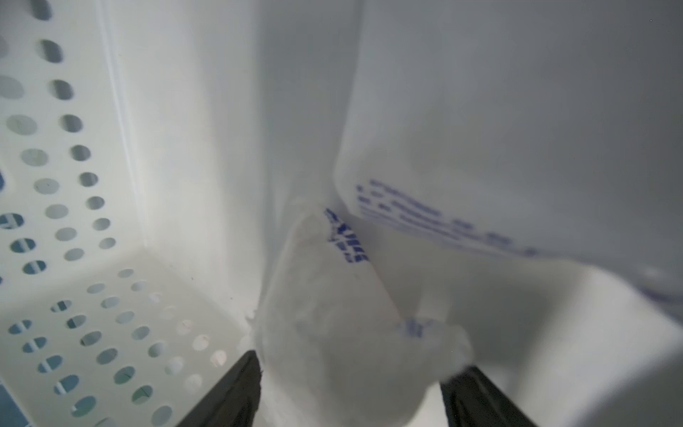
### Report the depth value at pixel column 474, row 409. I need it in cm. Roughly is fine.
Around 7 centimeters.

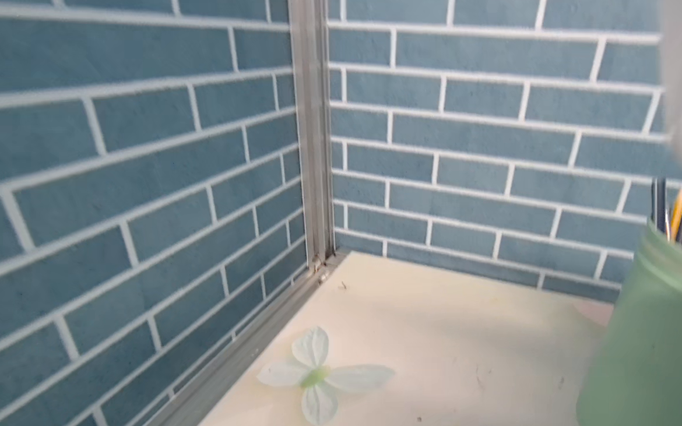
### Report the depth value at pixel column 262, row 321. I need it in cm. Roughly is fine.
Around 42 centimeters.

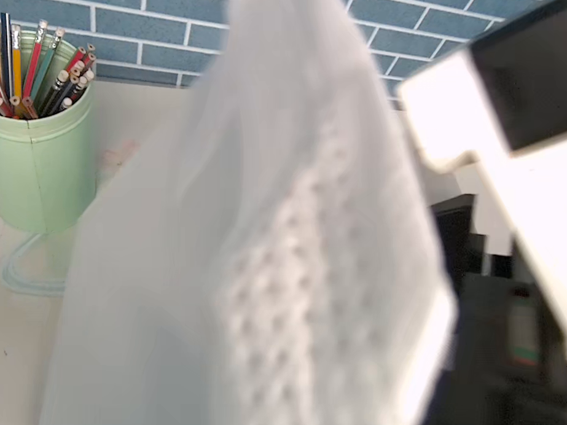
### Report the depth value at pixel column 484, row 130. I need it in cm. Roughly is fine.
Around 9 centimeters.

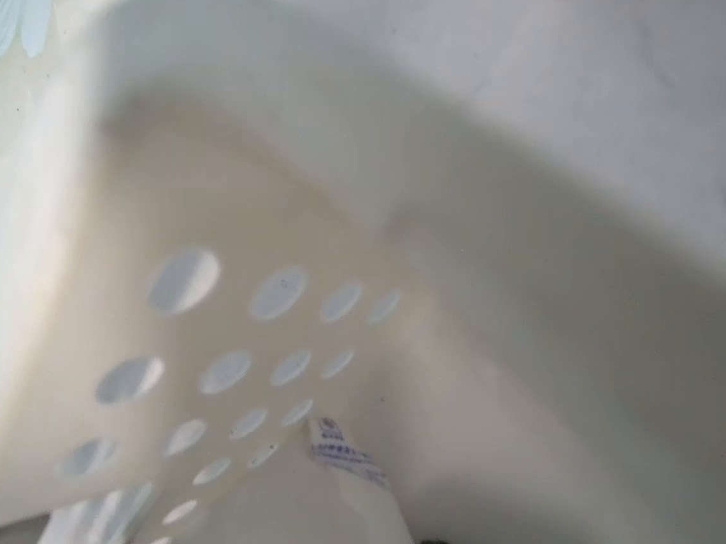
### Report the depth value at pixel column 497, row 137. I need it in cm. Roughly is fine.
Around 10 centimeters.

